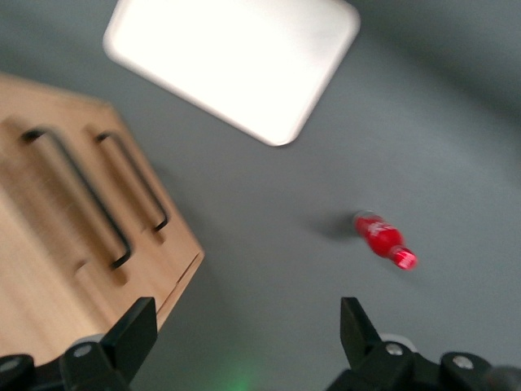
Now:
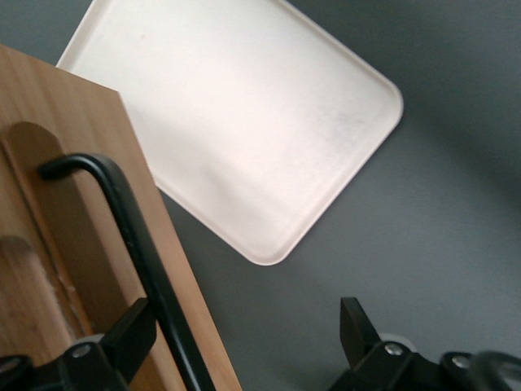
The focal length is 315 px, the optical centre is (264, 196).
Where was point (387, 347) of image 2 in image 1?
on the gripper
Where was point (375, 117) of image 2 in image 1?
[343, 30]
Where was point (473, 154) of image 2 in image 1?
[408, 48]
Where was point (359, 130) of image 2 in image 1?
[333, 41]
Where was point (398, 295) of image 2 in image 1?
[372, 153]
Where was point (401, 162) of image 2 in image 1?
[363, 59]
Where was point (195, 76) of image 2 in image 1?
[215, 14]
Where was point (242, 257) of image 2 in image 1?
[262, 142]
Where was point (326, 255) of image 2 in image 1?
[321, 132]
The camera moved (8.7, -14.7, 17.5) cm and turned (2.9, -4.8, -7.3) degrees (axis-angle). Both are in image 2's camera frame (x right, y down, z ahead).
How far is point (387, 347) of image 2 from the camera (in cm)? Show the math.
In image 1: it moves with the camera, so can't triangulate
Estimated depth ~ 9.6 cm
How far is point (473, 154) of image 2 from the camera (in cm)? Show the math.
In image 1: (408, 48)
Lens distortion: small
Without the rotation = (408, 48) rotated by (-2.9, 4.8, 7.3) degrees = (455, 82)
Shift in y = 82 - 154 = -72 px
Pixels from centre = 82 - 196 = -114 px
Depth = (focal length * move down - pixels from centre * move ahead) / shift = (315 * (-14.7) - (-114) * 17.5) / (-72) = (-4630.5 - (-1995)) / (-72) = -2635.5 / (-72) = 36.6 cm
